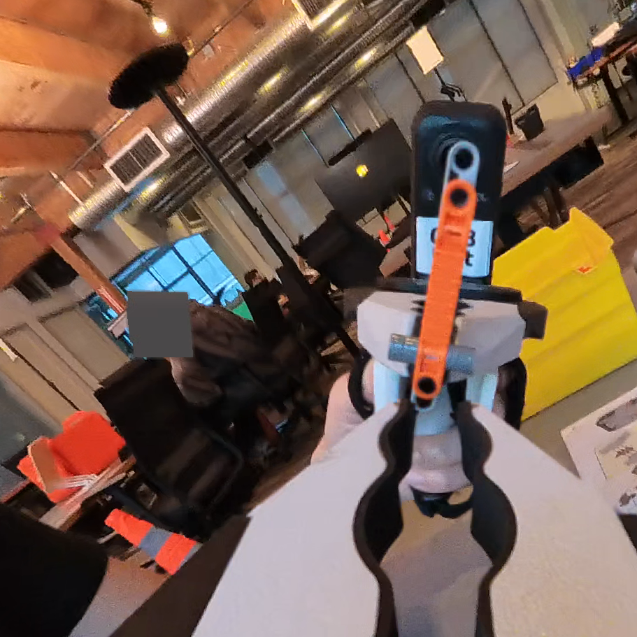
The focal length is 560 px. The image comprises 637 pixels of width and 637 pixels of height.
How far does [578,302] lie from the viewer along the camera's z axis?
43.6cm

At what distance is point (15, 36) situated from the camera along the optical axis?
509.7 cm

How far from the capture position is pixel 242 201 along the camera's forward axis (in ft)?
9.257

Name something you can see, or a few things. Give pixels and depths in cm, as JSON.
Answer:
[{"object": "orange perforated beam", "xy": [444, 282], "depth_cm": 14.4}]

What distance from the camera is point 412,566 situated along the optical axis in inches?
15.68
